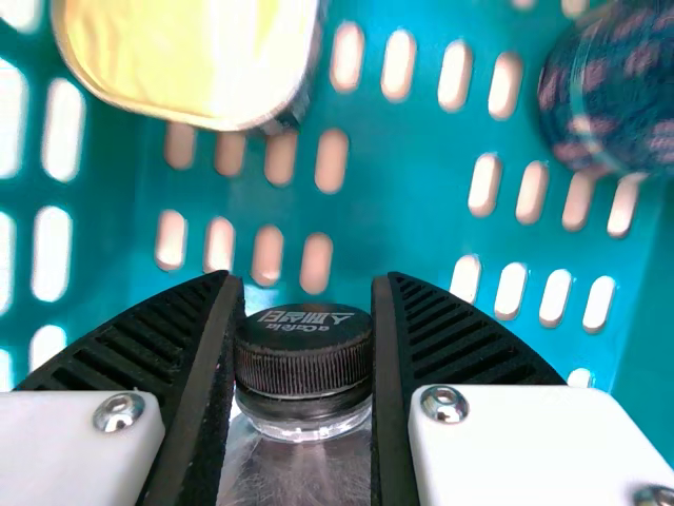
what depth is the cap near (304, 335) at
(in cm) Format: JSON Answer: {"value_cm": 10.8}
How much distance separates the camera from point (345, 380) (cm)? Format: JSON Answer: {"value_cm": 10.4}
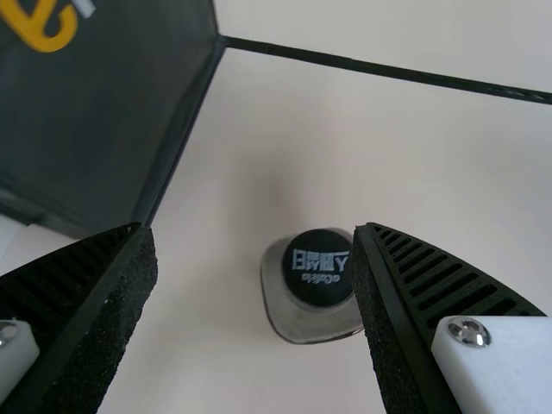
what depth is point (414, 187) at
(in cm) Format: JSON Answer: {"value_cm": 33.6}
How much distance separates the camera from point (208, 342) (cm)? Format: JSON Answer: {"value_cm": 29.6}
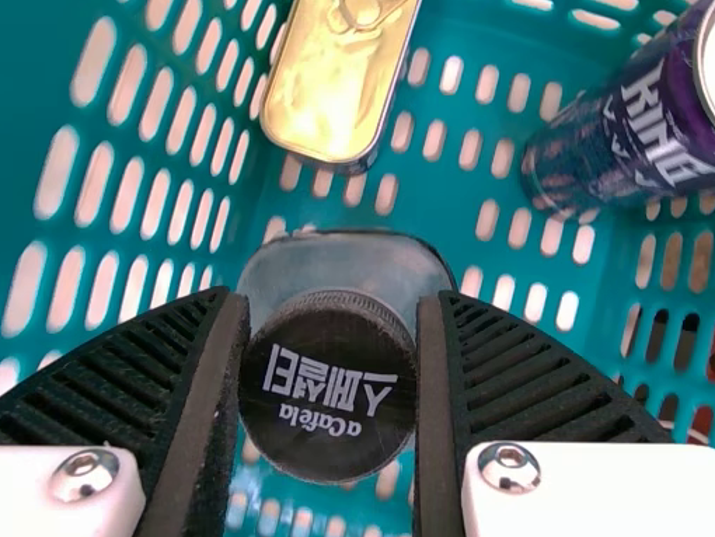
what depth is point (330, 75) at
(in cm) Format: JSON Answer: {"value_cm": 24.3}
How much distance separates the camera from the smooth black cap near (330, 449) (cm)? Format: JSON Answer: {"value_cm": 11.1}
